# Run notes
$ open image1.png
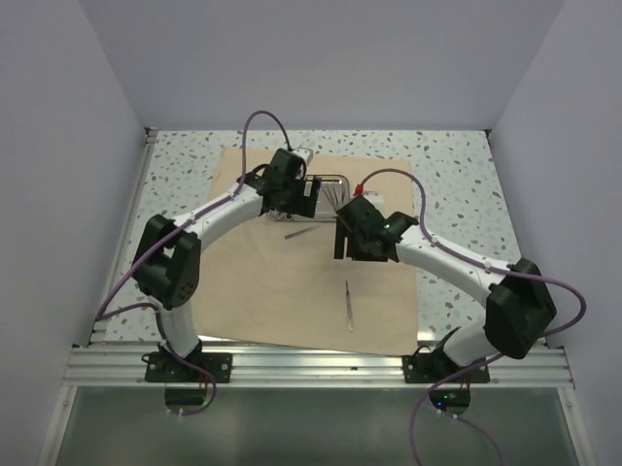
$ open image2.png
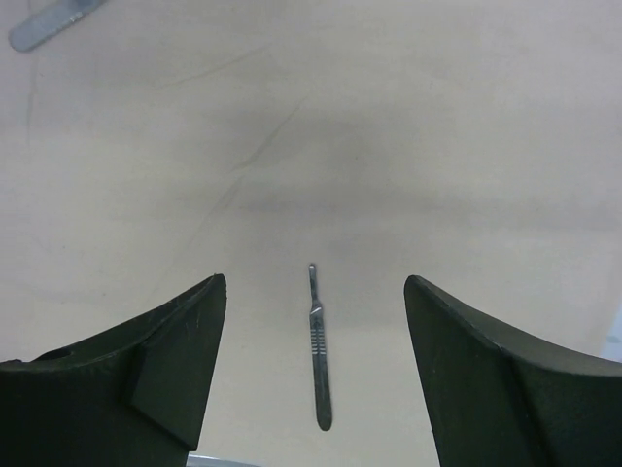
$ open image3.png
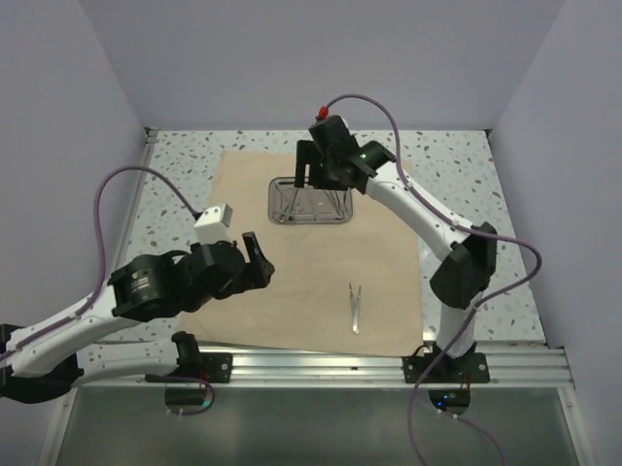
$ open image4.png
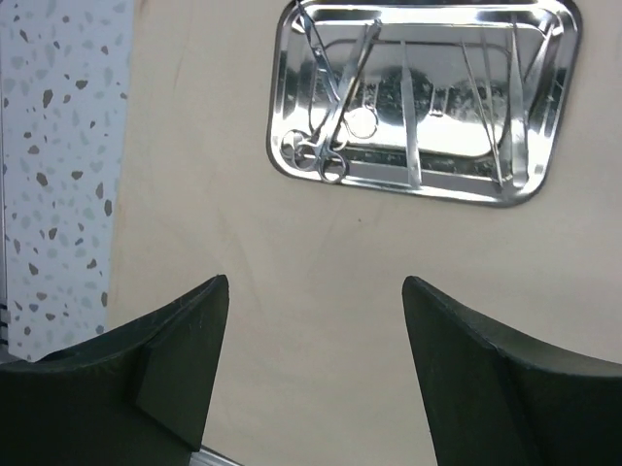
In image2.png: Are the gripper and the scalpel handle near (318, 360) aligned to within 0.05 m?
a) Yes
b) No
b
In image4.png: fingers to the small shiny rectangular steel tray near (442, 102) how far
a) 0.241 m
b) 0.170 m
a
